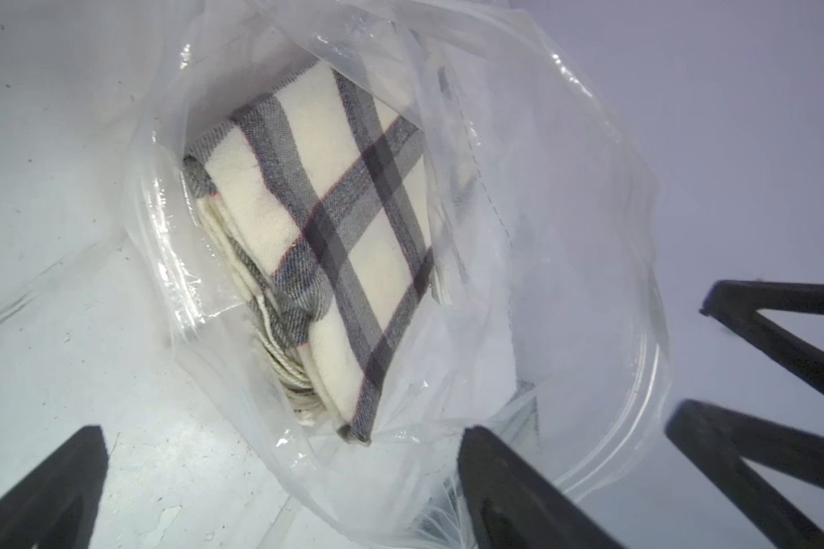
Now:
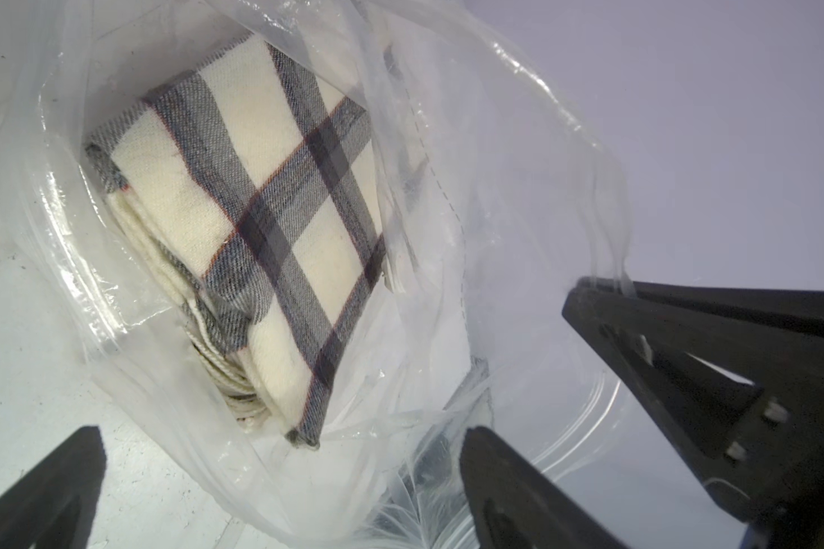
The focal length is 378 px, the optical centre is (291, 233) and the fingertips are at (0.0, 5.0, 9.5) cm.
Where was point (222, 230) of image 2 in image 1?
[290, 234]
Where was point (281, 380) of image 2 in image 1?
[336, 377]
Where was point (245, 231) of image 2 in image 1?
[309, 236]
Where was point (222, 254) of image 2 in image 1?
[290, 256]
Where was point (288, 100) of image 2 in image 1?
[348, 119]
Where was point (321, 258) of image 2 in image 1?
[374, 266]
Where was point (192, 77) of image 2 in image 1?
[269, 99]
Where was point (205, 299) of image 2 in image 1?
[270, 297]
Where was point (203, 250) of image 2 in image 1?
[274, 252]
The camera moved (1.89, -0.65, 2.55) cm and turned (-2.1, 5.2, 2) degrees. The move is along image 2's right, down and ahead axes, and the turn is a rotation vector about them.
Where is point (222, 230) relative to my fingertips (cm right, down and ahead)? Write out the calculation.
Match in image 1: (290, 234)
Lens distortion: small
Corrected for the turn = (290, 234) rotated by (2.1, -5.2, -2) degrees = (255, 221)
Disparity in x = 255 - 222 = 33 px
Pixels from centre = 255 - 291 = -36 px
Depth = (focal length · move right - pixels from centre · move ahead) / disparity = (378 · 1.89 - (-36) · 2.55) / 33 = (714.42 - (-91.8)) / 33 = 806.22 / 33 = 24.4 cm
Right of the camera = (x - centre x) · depth / focal length = (222 - 291) · 24.4 / 378 = -4.5 cm
Down from the camera = (y - centre y) · depth / focal length = (230 - 233) · 24.4 / 378 = -0.2 cm
From the fingertips = (right, down, depth) - fingertips = (-4.5, -0.2, 24.4) - (0.0, 5.0, 9.5) = (-4.5, -5.2, 14.9) cm
Would closing now pinch that exact spot? no
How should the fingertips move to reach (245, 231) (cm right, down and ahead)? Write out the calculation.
Match in image 1: (309, 236)
Lens distortion: small
Corrected for the turn = (309, 236) rotated by (2.1, -5.2, -2) degrees = (275, 222)
Disparity in x = 275 - 245 = 30 px
Pixels from centre = 275 - 291 = -16 px
Depth = (focal length · move right - pixels from centre · move ahead) / disparity = (378 · 1.89 - (-16) · 2.55) / 30 = (714.42 - (-40.8)) / 30 = 755.22 / 30 = 25.2 cm
Right of the camera = (x - centre x) · depth / focal length = (245 - 291) · 25.2 / 378 = -3.1 cm
Down from the camera = (y - centre y) · depth / focal length = (231 - 233) · 25.2 / 378 = -0.1 cm
From the fingertips = (right, down, depth) - fingertips = (-3.1, -0.1, 25.2) - (0.0, 5.0, 9.5) = (-3.1, -5.1, 15.7) cm
Would closing now pinch that exact spot? no
